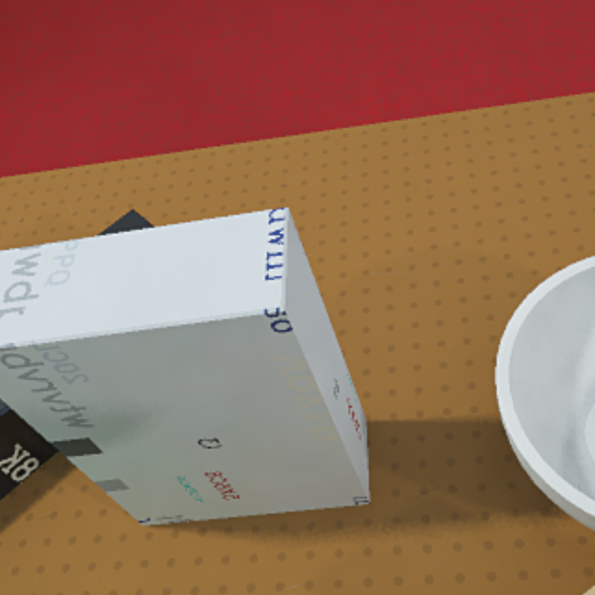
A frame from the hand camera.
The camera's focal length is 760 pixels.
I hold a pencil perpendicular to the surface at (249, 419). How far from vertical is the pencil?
90°

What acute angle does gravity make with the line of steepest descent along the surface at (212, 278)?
90°

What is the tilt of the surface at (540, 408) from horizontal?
48°

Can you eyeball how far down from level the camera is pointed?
51°

